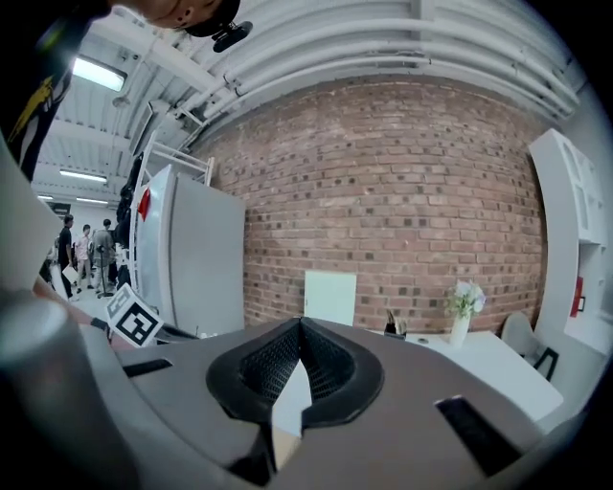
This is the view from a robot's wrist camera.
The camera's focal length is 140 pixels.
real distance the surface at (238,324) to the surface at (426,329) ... 1173 mm.
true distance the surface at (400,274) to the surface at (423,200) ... 405 mm.
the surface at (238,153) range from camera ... 1079 mm.
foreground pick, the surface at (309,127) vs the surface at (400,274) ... The surface at (400,274).
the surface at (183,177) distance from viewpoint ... 513 mm.
